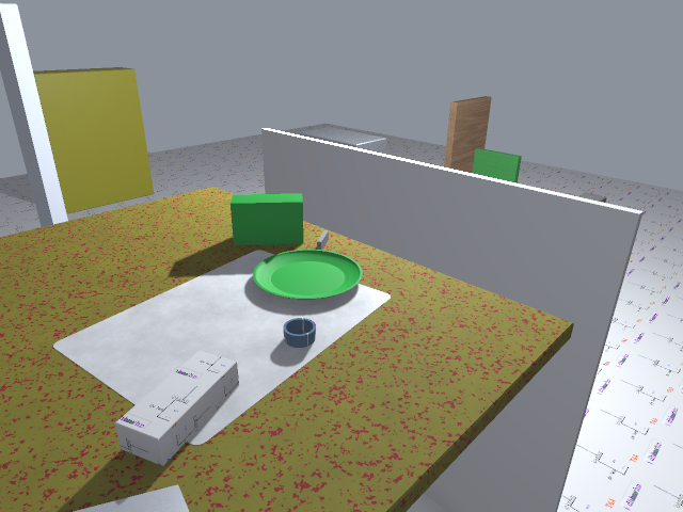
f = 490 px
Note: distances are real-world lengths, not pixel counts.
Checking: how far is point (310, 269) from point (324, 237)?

0.121 m.

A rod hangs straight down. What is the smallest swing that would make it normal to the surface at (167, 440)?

89 deg.

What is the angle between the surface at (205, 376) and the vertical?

90 deg.

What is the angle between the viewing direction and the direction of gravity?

65 deg.

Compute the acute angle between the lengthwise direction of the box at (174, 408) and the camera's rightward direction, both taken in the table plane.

67 deg.

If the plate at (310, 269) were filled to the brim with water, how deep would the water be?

0.011 m.

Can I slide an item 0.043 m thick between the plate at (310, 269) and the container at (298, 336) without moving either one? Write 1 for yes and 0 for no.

1

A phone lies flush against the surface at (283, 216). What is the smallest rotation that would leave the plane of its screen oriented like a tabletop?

90 deg.

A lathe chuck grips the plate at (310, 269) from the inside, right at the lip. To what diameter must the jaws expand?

0.183 m.

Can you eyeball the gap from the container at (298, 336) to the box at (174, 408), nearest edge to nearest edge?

0.100 m.

